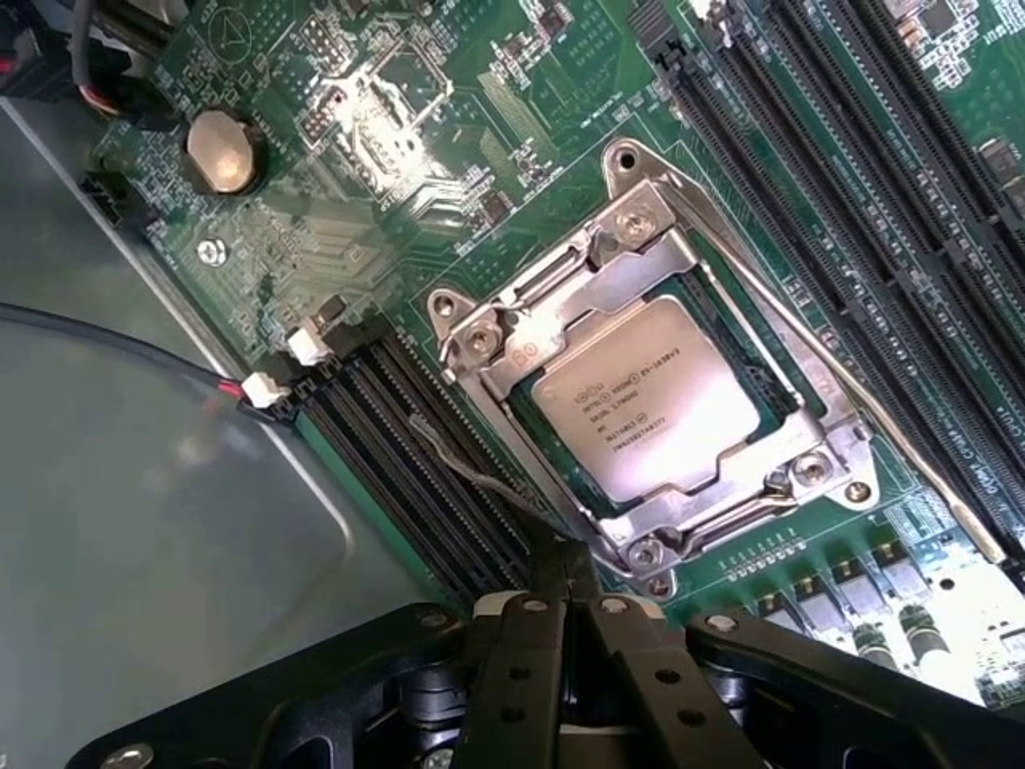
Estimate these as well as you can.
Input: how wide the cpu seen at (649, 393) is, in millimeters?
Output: 43 mm
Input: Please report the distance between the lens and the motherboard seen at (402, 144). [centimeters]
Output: 15.4 cm
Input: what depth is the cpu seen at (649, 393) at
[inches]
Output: 5.9 in
